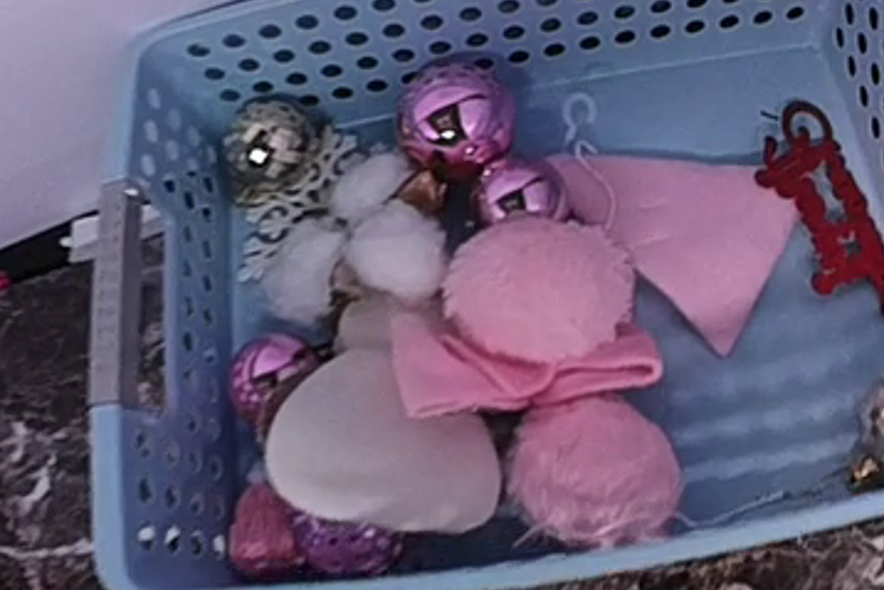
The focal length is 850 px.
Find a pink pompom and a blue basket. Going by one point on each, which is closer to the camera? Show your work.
Pink pompom: at (596, 475), depth ~ 24.7 cm
Blue basket: at (704, 18), depth ~ 32.4 cm
Depths: 24.7 < 32.4
Closer to the camera: pink pompom
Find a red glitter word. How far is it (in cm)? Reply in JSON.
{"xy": [848, 243], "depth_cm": 30.2}
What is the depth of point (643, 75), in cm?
34.6
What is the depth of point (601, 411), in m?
0.264
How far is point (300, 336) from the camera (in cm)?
32.0
